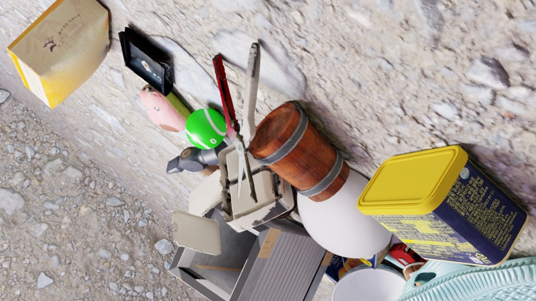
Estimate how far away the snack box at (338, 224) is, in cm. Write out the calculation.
Edge pixels: (308, 233), (391, 233)
True span parallel to the image plane: about 13.1 cm
Span in pixels = 391 - 308 = 83 px
Focal length: about 540 px
Distance = focal length * true span / span in pixels = 540 * 13.1 / 83 = 85.2 cm
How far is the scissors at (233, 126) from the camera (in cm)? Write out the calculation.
Edge pixels: (254, 42), (254, 202)
True span parallel to the image plane: about 19.0 cm
Span in pixels = 202 - 42 = 160 px
Distance = focal length * true span / span in pixels = 540 * 19.0 / 160 = 64.1 cm
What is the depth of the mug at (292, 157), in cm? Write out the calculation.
Edge pixels: (264, 118), (337, 191)
True span parallel to the image plane: about 13.3 cm
Span in pixels = sqrt((337 - 264)^2 + (191 - 118)^2) = 103 px
Distance = focal length * true span / span in pixels = 540 * 13.3 / 103 = 69.7 cm
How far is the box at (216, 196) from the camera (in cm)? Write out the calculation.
Edge pixels: (248, 152), (180, 246)
True span parallel to the image plane: about 16.6 cm
Span in pixels = sqrt((248 - 180)^2 + (246 - 152)^2) = 116 px
Distance = focal length * true span / span in pixels = 540 * 16.6 / 116 = 77.3 cm
